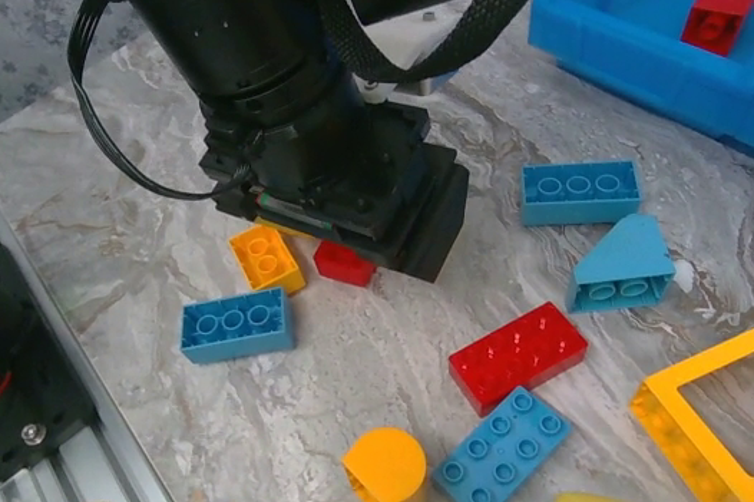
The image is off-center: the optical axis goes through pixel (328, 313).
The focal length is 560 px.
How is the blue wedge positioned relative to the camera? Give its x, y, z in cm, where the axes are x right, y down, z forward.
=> 14.9, -2.4, 28.3
